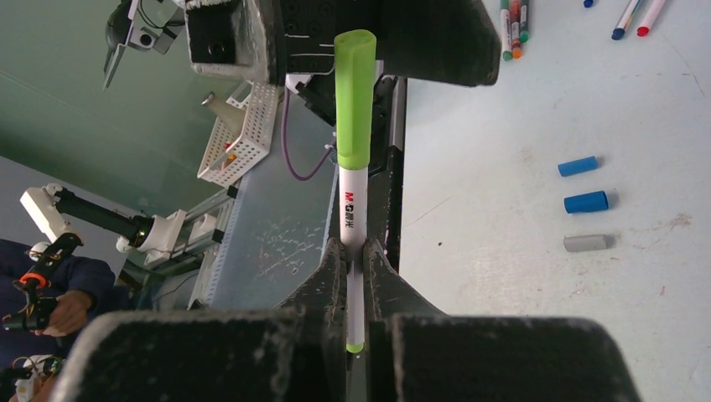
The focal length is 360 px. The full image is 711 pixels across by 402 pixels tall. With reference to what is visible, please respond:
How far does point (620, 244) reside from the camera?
288mm

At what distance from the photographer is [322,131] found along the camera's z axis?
73.4cm

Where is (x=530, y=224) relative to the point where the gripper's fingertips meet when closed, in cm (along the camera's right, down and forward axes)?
(16.7, 0.5, 19.8)

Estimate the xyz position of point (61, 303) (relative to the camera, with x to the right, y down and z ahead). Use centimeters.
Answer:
(-69.8, 24.0, 83.8)

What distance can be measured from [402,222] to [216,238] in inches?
21.42

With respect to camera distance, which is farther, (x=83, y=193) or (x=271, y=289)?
(x=83, y=193)

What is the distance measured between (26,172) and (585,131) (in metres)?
2.296

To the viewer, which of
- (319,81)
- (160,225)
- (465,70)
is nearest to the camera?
(465,70)

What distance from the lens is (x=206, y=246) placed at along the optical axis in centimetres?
87.7

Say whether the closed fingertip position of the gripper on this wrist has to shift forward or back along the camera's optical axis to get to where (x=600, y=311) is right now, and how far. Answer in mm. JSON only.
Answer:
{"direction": "forward", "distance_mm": 128}

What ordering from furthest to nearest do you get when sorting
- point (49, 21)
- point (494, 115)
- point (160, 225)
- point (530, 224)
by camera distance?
point (49, 21) → point (160, 225) → point (494, 115) → point (530, 224)

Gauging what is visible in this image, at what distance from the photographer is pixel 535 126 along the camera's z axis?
392 millimetres

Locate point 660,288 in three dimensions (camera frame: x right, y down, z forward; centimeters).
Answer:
(21.8, 6.3, 25.8)

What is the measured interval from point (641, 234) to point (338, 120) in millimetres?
288

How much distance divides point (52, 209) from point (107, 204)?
119.0 centimetres

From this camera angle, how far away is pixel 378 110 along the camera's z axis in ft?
1.958

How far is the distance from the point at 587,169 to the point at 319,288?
1.078ft

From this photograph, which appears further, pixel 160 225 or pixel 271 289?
pixel 160 225

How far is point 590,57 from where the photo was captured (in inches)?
14.99

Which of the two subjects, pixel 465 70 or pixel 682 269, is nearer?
pixel 465 70

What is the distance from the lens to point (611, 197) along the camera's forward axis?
0.308m

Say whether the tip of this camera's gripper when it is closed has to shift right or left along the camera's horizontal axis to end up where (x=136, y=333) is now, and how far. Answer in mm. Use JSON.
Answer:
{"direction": "left", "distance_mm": 20}

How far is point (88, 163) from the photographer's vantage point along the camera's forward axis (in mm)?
1736

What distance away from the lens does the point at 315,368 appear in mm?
42

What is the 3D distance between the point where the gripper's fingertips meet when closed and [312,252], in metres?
0.433

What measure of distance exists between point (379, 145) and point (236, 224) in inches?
17.03

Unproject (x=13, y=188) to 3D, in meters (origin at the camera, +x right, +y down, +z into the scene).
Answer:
(-1.610, -0.059, 1.669)
